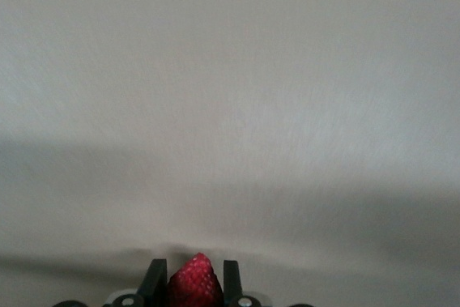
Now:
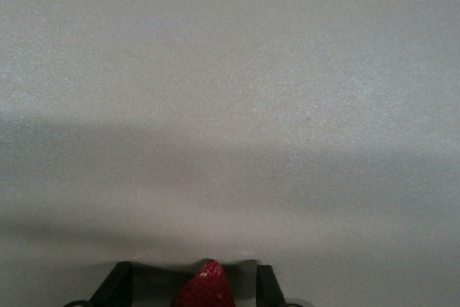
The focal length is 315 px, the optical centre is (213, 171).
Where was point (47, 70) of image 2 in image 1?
[40, 131]
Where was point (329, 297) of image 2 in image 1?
out of view
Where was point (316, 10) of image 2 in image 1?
[266, 97]
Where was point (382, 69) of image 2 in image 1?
[319, 146]
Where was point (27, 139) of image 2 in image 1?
[16, 188]
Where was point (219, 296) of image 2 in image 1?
moved
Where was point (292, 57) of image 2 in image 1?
[246, 133]
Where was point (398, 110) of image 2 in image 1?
[332, 179]
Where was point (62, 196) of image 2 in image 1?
[42, 237]
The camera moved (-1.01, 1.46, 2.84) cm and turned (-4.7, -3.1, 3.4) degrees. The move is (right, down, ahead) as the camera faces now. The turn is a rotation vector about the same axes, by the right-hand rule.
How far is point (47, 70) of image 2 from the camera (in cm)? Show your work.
Same point in image 1: (40, 131)
Lens distortion: small
Corrected for the turn = (40, 131) rotated by (4.7, 3.1, -3.4) degrees = (57, 116)
Shift in y = 116 − 70 = 46 px
Pixels from centre = 116 − 171 = -55 px
Depth = (focal length × move down − pixels from centre × move ahead) ÷ shift = (315 × 1.46 − (-55) × 2.84) ÷ 46 = (459.9 − (-156.2)) ÷ 46 = 616.1 ÷ 46 = 13.4 cm
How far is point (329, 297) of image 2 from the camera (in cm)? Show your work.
Same point in image 1: out of view, so can't triangulate
Depth ≈ 15.8 cm
